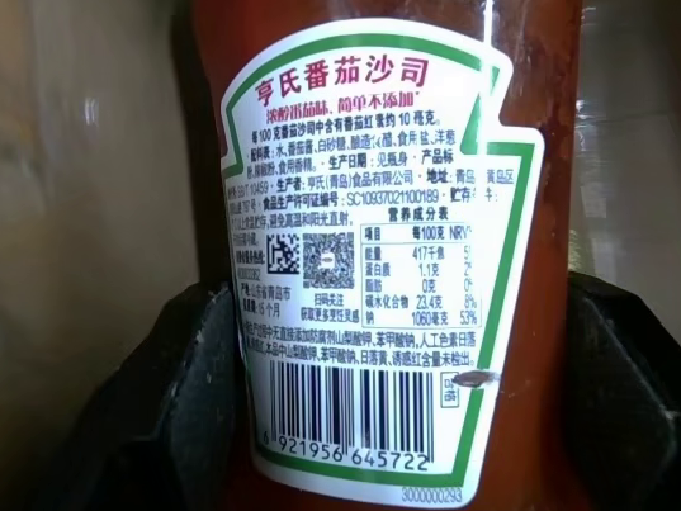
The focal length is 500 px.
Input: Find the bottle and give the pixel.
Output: [381, 100]
